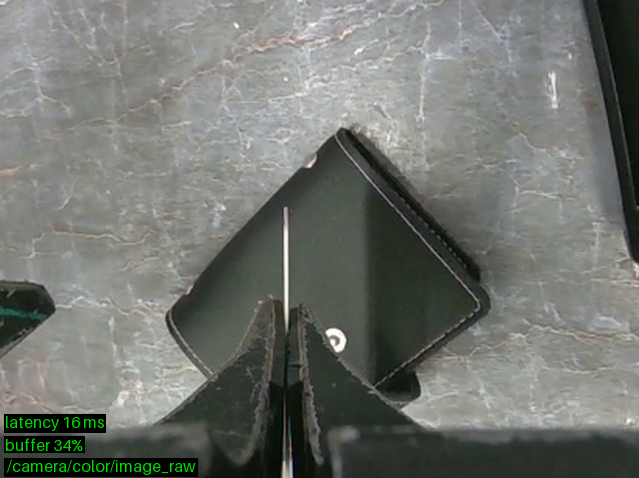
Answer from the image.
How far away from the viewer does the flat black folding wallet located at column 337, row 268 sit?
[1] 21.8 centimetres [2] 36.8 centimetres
1
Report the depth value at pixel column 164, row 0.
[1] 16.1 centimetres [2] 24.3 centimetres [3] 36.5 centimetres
2
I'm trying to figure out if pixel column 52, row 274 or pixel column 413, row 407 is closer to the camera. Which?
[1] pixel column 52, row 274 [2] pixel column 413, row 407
2
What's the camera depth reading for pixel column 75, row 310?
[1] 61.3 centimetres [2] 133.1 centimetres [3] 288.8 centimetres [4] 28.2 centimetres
4
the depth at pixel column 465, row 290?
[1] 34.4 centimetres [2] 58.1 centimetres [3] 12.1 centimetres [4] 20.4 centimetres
4
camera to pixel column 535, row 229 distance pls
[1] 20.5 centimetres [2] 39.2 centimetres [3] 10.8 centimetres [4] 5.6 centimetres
1
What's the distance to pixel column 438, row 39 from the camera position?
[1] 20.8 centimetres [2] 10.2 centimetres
1
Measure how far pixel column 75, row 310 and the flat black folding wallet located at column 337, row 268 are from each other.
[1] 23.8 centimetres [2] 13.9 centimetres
2
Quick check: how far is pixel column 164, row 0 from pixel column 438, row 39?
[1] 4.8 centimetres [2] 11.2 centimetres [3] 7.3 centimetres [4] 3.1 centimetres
2
